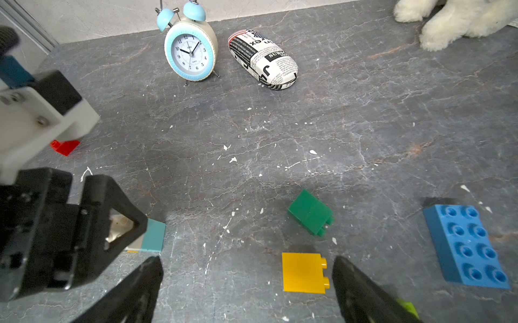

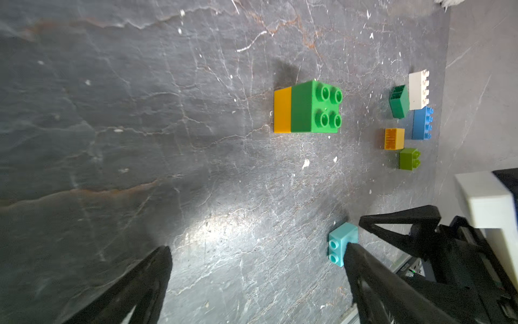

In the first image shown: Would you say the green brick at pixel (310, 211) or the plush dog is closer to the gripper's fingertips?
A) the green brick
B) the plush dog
A)
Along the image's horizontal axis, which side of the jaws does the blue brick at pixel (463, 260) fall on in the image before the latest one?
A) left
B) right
B)
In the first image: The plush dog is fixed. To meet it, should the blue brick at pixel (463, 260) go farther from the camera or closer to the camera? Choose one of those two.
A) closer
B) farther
B)
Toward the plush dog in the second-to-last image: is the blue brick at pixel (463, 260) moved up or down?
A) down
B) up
B)
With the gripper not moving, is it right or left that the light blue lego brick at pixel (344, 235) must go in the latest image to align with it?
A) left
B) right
A)
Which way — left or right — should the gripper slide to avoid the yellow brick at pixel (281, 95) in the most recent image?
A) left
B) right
A)
